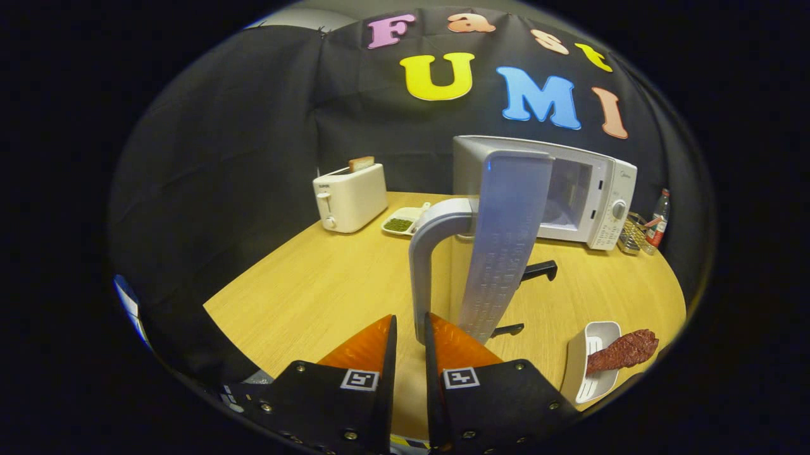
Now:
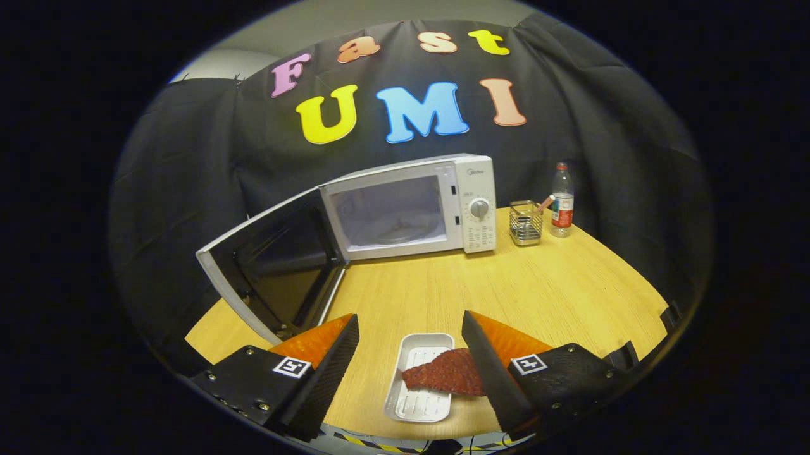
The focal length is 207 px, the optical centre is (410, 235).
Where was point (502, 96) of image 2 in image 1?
[611, 107]
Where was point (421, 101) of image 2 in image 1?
[541, 88]
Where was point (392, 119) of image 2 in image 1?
[511, 95]
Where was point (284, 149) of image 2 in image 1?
[379, 98]
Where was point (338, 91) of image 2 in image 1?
[452, 55]
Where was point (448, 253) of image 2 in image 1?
[571, 244]
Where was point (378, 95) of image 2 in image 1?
[498, 69]
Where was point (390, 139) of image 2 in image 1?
[506, 114]
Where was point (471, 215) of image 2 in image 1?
[611, 214]
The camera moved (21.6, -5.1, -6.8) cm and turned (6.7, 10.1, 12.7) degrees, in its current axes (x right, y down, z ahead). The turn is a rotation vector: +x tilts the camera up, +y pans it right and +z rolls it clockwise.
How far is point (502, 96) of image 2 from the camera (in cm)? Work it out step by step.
In image 1: (611, 107)
Lens distortion: too large to triangulate
Depth ≈ 62.2 cm
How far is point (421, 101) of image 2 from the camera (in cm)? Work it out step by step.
In image 1: (541, 88)
Lens distortion: too large to triangulate
Depth ≈ 68.0 cm
